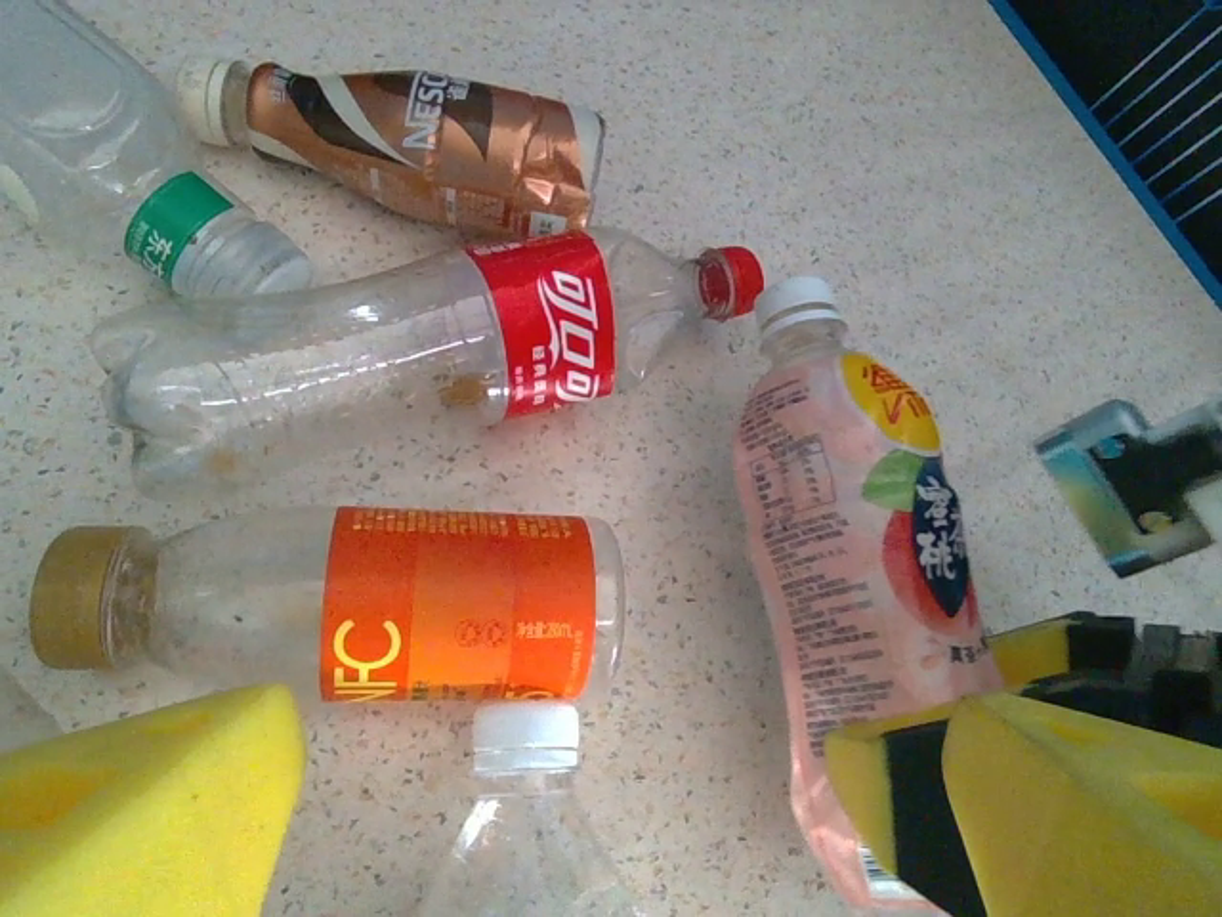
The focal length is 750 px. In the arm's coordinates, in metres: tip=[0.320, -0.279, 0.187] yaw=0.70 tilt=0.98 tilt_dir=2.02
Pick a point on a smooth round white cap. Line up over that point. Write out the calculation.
Smooth round white cap: pixel (520, 734)
Where the gripper would land: (436, 784)
Gap right in the image ≈ 0.017 m
Gap up in the image ≈ 0.012 m
Image right, in the arm's axes = (cos(yaw), sin(yaw)) = (cos(0.70), sin(0.70)) = (0.765, 0.644)
Image up, in the arm's axes = (-sin(yaw), cos(yaw)) = (-0.644, 0.765)
Move = gap right × image right + gap up × image up = 0.017 × (0.765, 0.644) + 0.012 × (-0.644, 0.765) = (0.005, 0.020) m
Goal = tip + move = (0.320, -0.279) + (0.005, 0.020) = (0.325, -0.259) m
Distance to move = √(0.005² + 0.020²) = 0.021 m
Lined up before moving (within 0.02 m)? 0.021 ≥ 0.02, so no
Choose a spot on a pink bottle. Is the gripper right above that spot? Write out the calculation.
Pink bottle: pixel (850, 505)
Where the gripper would land: (436, 784)
Gap right in the image ≈ 0.105 m
Gap up in the image ≈ 0.078 m
Image right, in the arm's axes = (cos(yaw), sin(yaw)) = (cos(0.70), sin(0.70)) = (0.765, 0.644)
Image up, in the arm's axes = (-sin(yaw), cos(yaw)) = (-0.644, 0.765)
Move = gap right × image right + gap up × image up = 0.105 × (0.765, 0.644) + 0.078 × (-0.644, 0.765) = (0.030, 0.127) m
Goal = tip + move = (0.320, -0.279) + (0.030, 0.127) = (0.350, -0.152) m
Distance to move = √(0.030² + 0.127²) = 0.130 m
Lined up (within 0.02 m)? 0.130 ≥ 0.02, so no
